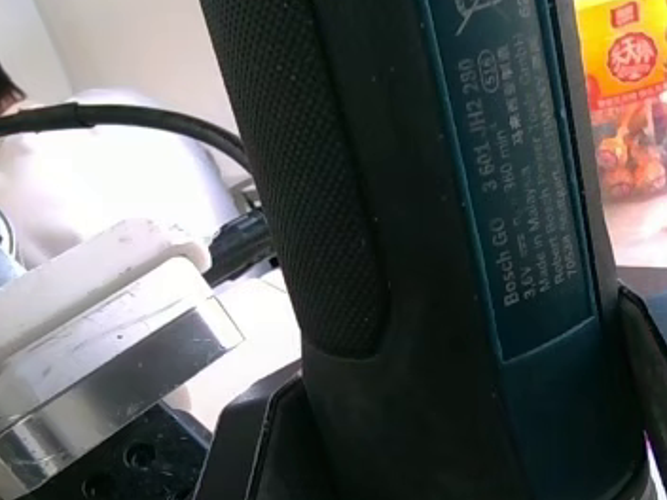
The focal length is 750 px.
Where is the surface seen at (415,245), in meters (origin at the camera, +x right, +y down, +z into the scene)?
(0.007, 0.000, 0.065)

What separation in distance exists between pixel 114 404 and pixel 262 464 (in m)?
0.065

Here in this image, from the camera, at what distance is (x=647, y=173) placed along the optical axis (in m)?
0.542

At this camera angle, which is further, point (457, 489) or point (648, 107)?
point (648, 107)

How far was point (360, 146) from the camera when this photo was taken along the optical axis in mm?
64

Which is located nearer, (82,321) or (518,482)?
(518,482)

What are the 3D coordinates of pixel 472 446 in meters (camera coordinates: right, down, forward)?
(0.014, 0.019, 0.070)

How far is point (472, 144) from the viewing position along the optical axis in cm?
6.3

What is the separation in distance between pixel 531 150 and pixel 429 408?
0.084 ft

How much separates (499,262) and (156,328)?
82 mm

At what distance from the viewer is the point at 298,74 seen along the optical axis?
64 mm

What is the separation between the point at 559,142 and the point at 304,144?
2.3cm

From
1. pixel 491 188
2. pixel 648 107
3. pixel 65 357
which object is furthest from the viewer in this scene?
pixel 648 107

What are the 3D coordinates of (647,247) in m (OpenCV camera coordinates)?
(0.208, -0.003, 0.477)

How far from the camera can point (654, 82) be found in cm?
51.8

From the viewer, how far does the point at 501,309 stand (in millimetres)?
66

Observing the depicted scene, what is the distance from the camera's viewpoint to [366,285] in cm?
6.7

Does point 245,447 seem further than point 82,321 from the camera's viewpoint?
No

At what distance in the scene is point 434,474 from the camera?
73 millimetres

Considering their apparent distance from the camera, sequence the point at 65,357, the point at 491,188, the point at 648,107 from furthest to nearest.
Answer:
the point at 648,107, the point at 65,357, the point at 491,188

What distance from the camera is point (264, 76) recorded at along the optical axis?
66 millimetres

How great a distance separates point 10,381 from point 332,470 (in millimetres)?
65

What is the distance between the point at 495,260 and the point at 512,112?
13 mm
